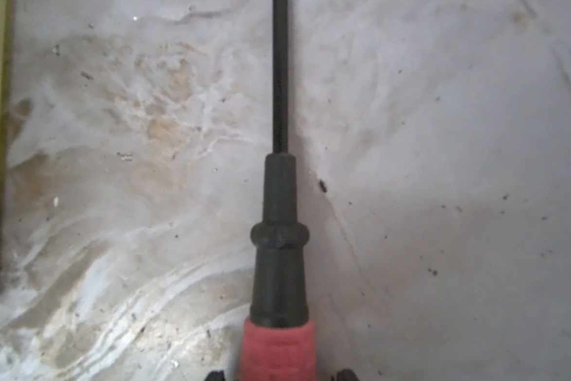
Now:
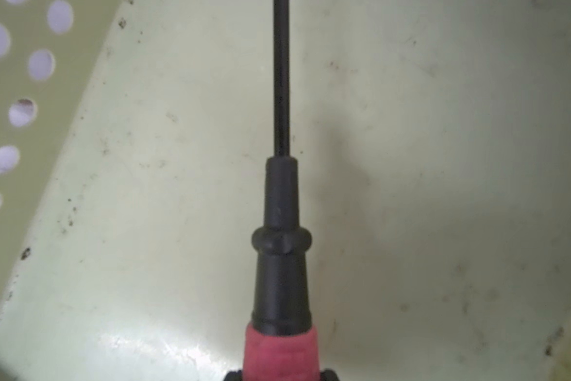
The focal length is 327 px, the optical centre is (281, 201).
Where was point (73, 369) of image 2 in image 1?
out of view
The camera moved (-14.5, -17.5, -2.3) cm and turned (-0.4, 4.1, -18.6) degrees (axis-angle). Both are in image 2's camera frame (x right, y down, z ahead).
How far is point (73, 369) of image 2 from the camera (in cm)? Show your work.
In image 1: out of view, so can't triangulate
Estimated depth ≈ 12.4 cm
